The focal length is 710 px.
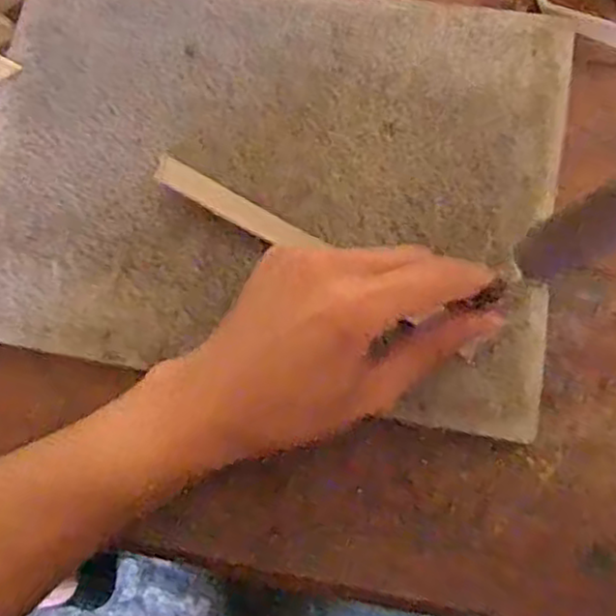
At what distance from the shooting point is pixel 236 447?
295mm

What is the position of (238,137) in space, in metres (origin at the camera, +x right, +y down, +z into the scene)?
(-0.036, -0.089, 0.367)

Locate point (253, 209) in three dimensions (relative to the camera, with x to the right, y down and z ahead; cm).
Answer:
(-2.7, -5.0, 35.7)

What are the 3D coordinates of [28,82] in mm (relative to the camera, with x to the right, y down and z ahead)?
(-149, -120, 368)

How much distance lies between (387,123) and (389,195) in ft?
0.130

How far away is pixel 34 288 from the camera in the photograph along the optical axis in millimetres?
351

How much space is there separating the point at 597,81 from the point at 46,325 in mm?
320

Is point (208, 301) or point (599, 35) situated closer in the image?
point (208, 301)

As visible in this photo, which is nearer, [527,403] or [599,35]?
[527,403]

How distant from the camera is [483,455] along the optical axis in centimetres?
35.6

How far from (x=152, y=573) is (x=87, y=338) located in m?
0.468

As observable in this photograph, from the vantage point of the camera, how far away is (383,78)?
14.64 inches

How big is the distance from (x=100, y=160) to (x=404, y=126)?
0.523 ft

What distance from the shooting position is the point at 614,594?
346 millimetres

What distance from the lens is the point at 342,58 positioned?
1.228ft

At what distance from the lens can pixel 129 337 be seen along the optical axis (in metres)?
0.349

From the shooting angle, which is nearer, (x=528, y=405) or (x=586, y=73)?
(x=528, y=405)

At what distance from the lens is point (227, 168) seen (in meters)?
0.365

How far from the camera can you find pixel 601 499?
35.3cm

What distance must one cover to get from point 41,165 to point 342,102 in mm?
160

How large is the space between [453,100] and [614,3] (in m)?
0.108
